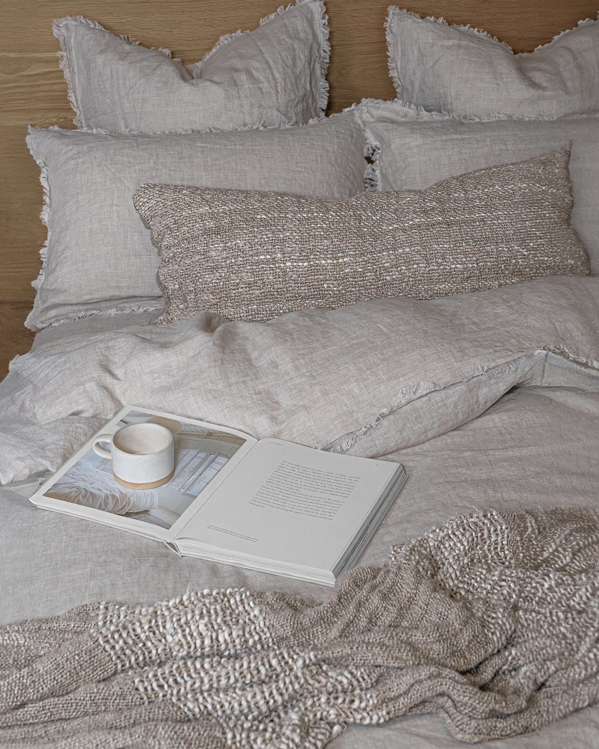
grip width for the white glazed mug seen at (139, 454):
0.11 meters
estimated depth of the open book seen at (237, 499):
1.66 meters
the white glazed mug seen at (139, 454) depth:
1.66 meters
